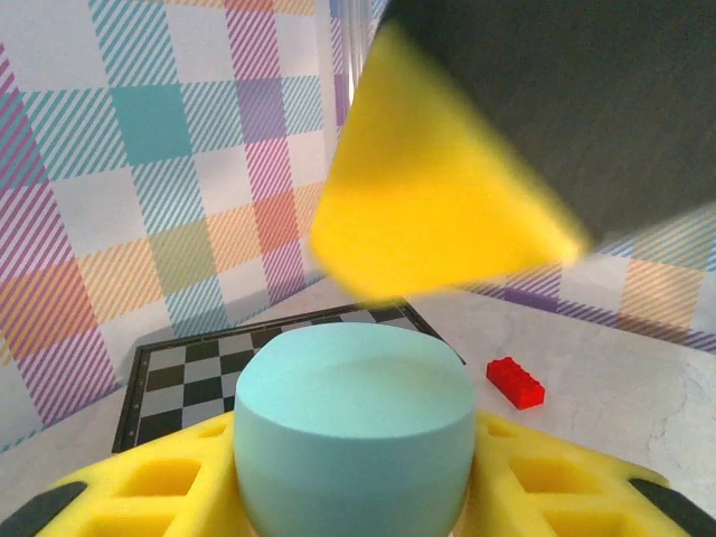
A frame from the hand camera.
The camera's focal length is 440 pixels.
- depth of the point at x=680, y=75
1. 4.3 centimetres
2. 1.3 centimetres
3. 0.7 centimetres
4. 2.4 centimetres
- 1
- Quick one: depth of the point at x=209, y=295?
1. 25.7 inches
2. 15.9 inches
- 1
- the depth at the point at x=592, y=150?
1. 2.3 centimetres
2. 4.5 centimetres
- 2
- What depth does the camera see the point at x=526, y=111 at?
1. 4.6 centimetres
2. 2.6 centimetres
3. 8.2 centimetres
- 1
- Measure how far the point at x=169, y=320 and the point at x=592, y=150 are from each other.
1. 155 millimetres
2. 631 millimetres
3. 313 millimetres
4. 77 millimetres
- 2
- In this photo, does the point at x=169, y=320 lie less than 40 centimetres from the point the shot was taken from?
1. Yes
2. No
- 2
